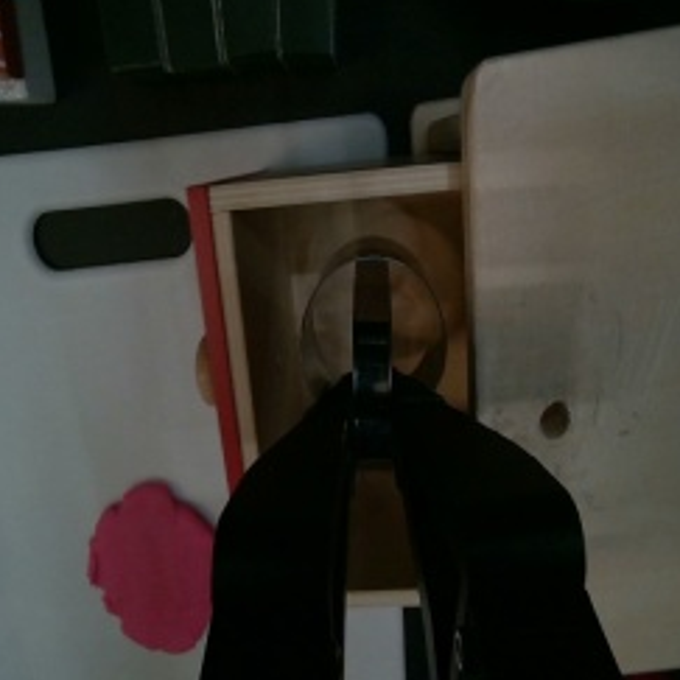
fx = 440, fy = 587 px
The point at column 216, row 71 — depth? The point at column 216, row 71 sits about 183 millimetres away.
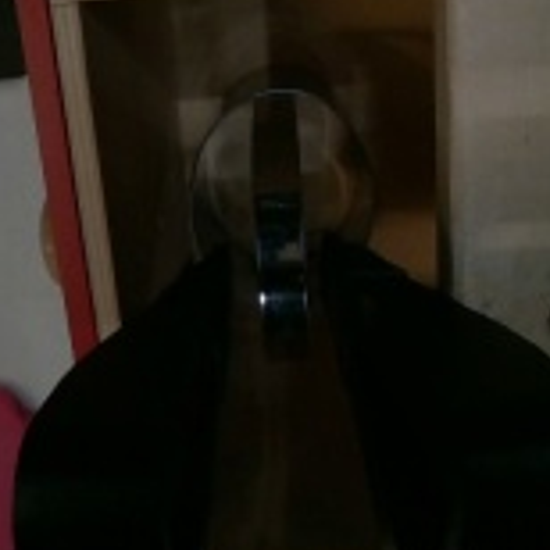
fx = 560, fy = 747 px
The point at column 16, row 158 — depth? The point at column 16, row 158 sits about 203 millimetres away.
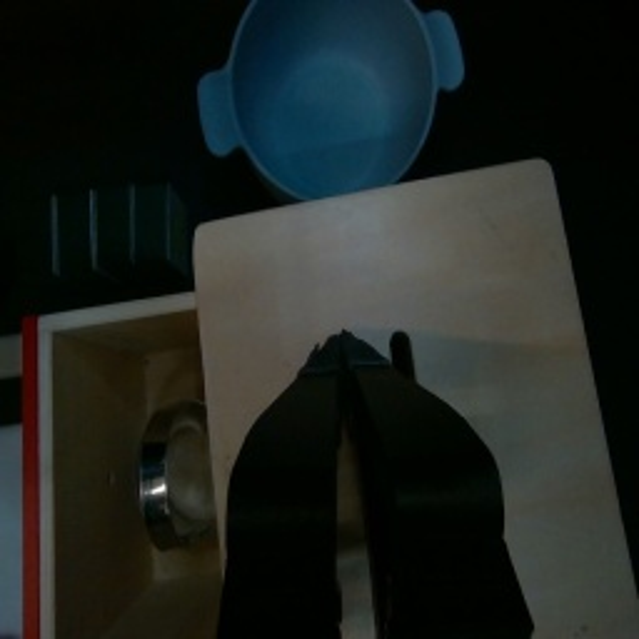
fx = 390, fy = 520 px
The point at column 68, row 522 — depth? The point at column 68, row 522 sits about 148 millimetres away.
